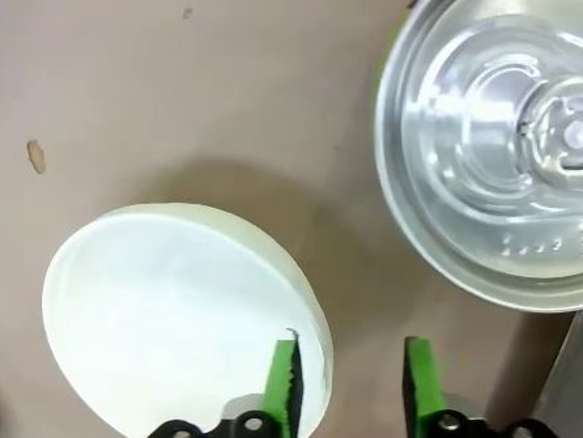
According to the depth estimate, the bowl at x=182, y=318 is sixteen centimetres from the camera.
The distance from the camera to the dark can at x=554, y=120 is thirteen centimetres.
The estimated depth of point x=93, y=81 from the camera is eighteen centimetres.
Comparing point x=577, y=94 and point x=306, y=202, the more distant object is point x=306, y=202.
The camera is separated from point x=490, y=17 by thirteen centimetres.
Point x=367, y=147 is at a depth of seventeen centimetres.
